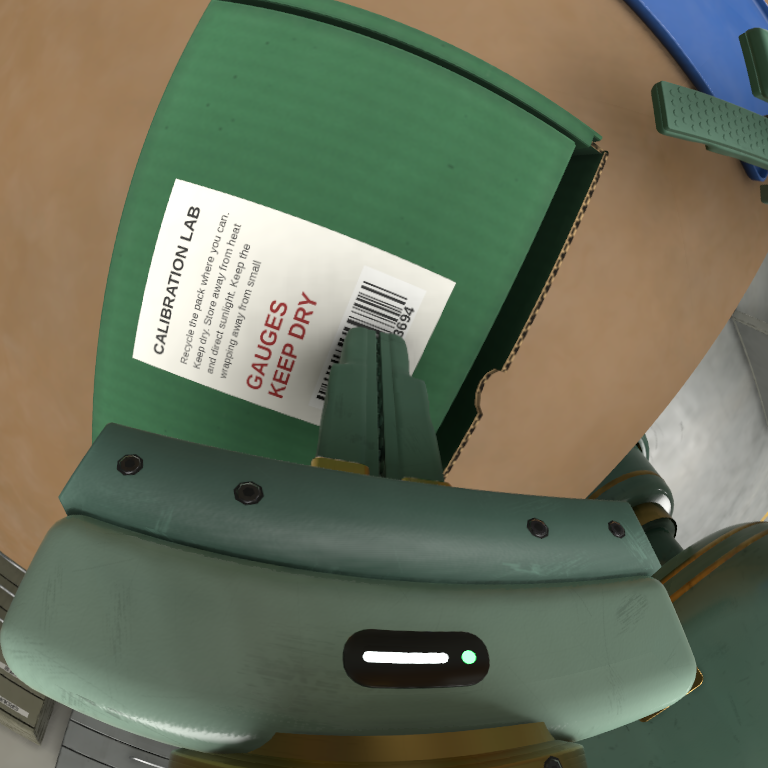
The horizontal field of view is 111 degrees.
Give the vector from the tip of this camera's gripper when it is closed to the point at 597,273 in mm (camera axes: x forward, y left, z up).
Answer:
(81, -148, 62)

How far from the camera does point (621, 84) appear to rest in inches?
7.00

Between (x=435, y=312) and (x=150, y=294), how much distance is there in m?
0.114

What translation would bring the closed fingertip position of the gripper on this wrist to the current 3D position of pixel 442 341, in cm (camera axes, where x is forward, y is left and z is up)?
(0.3, -2.8, 0.5)

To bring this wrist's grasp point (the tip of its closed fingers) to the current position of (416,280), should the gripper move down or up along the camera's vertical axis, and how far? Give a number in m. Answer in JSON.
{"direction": "up", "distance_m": 0.027}

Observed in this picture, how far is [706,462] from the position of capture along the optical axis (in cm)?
147.2

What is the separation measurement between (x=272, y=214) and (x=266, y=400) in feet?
0.243

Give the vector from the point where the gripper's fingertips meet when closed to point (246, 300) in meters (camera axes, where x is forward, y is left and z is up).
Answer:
(-0.011, 0.047, 0.020)

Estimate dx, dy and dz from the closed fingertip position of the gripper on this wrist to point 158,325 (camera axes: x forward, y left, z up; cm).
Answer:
(-1.1, 8.6, 1.2)

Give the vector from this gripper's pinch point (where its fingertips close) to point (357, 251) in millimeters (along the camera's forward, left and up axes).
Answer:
(-14, 5, 36)

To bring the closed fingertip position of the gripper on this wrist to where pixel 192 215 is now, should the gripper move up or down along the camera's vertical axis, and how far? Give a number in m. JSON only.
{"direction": "up", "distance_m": 0.050}

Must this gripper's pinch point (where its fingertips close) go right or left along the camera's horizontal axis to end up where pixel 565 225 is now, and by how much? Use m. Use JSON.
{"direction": "right", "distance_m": 0.082}

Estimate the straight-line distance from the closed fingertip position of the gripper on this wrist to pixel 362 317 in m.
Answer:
0.014

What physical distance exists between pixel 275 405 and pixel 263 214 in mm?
76

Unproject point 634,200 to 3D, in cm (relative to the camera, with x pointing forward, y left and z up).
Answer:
(21.3, -17.1, 12.5)

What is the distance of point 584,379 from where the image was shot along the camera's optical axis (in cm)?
26.5

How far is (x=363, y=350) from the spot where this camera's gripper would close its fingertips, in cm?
2.2

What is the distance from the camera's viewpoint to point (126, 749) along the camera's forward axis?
0.714 m

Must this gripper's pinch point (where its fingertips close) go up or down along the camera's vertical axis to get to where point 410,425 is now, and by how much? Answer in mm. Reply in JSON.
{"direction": "down", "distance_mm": 23}

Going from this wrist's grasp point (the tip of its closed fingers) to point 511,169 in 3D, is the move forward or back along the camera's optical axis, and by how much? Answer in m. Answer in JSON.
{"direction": "back", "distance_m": 0.023}
